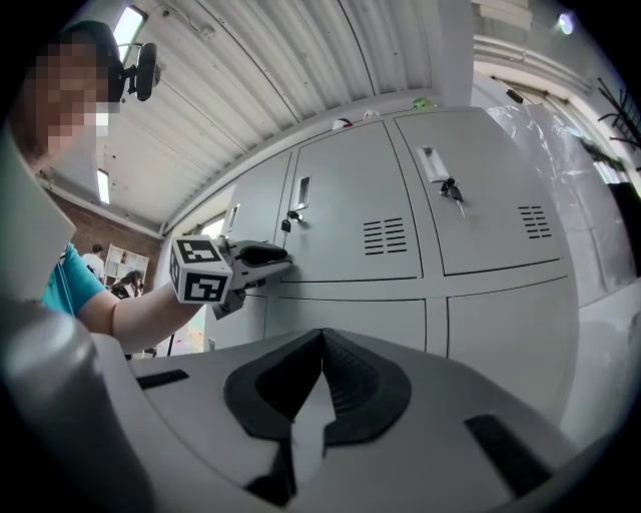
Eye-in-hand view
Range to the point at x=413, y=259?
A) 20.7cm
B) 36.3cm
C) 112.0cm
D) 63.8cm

A

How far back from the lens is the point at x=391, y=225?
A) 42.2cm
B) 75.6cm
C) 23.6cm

C

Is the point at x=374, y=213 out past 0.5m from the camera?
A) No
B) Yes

A

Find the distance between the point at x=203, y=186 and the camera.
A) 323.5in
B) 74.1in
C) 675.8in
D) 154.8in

B

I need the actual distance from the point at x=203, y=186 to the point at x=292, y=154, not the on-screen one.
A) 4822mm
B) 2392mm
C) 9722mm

B

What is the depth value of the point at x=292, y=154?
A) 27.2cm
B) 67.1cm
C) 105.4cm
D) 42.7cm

D

